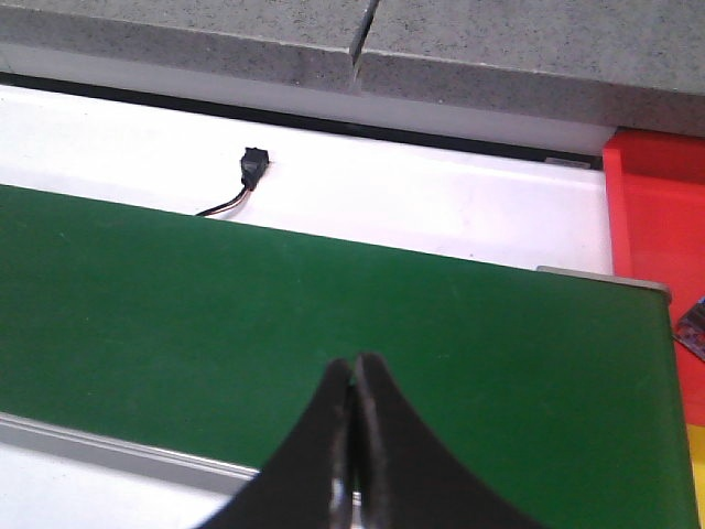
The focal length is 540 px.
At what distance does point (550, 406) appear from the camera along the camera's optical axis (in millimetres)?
285

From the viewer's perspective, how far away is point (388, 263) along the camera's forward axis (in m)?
0.339

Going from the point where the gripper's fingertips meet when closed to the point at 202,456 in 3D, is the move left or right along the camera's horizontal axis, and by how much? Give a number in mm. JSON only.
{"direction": "left", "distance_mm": 76}

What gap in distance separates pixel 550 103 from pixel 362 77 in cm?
15.2

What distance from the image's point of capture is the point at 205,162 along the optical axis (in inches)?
19.45

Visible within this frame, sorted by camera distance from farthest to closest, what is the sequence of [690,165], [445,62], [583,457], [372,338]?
[690,165] → [445,62] → [372,338] → [583,457]

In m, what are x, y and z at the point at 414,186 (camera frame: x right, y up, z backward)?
(0.057, 0.057, -0.474)

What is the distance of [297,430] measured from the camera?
8.3 centimetres

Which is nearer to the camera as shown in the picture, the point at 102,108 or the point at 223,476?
the point at 223,476

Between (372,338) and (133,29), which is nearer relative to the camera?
(372,338)

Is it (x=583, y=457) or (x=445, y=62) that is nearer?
(x=583, y=457)

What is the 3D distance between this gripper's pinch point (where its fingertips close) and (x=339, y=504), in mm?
52

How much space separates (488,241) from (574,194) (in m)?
0.096

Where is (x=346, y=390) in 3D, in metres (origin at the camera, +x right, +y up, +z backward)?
(0.000, -0.024, -0.095)

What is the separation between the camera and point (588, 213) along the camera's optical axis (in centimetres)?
45.4

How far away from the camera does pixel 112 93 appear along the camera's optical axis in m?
0.555

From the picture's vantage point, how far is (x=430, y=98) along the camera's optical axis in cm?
45.6

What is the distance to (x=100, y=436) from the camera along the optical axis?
0.280 meters

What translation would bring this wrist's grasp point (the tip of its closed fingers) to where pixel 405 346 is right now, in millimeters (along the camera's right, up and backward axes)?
(29, -21, -189)

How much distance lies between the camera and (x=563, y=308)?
319 millimetres

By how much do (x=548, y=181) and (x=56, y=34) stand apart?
45.9 centimetres

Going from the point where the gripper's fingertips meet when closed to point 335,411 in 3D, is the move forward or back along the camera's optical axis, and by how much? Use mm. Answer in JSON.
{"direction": "back", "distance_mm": 28}

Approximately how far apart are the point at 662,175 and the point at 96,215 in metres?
0.452

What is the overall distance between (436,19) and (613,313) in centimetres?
28.5

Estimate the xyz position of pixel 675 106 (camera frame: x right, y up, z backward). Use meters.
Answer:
(0.245, 0.109, -0.410)

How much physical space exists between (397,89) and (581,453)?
30.9cm

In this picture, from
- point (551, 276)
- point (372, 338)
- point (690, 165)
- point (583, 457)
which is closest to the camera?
point (583, 457)
